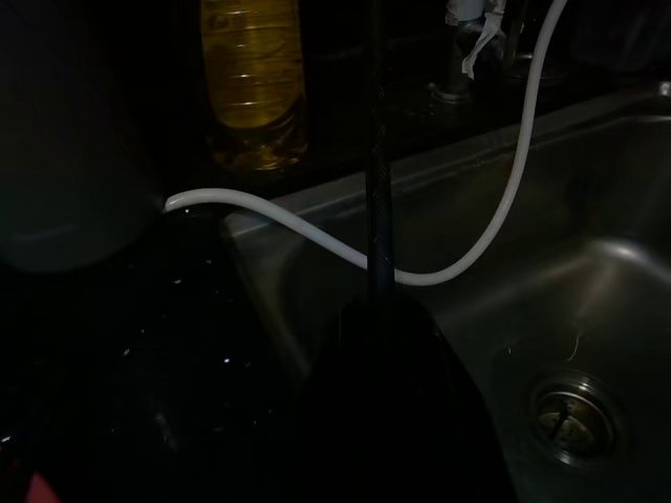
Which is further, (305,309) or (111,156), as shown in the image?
(305,309)

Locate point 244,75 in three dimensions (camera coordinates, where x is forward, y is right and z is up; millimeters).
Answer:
(315, -70, 126)

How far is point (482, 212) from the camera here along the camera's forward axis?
1.403 ft

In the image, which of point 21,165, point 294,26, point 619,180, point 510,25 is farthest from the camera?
point 619,180

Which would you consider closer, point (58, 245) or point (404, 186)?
point (58, 245)

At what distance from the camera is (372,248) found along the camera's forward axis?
103 mm

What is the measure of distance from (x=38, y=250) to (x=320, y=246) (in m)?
0.181

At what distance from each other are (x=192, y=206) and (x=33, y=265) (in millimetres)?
103

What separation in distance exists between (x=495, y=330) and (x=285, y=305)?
280 millimetres

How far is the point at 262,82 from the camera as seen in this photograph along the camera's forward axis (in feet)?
1.051

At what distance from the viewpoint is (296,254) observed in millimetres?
322

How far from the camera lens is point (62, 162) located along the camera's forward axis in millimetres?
224

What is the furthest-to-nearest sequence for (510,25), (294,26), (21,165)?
1. (510,25)
2. (294,26)
3. (21,165)

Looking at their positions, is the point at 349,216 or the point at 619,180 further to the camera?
the point at 619,180

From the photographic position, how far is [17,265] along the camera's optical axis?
0.250m

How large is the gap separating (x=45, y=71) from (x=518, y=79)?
41.5 cm

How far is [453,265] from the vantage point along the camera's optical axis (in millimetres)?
392

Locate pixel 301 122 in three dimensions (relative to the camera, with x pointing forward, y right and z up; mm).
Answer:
(348, -31, 102)

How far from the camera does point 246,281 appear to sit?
0.277m

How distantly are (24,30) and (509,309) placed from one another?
18.78 inches

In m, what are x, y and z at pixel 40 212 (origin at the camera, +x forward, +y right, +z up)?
(0.231, -0.162, 0.019)

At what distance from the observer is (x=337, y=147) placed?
369mm

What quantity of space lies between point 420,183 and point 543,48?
151 millimetres
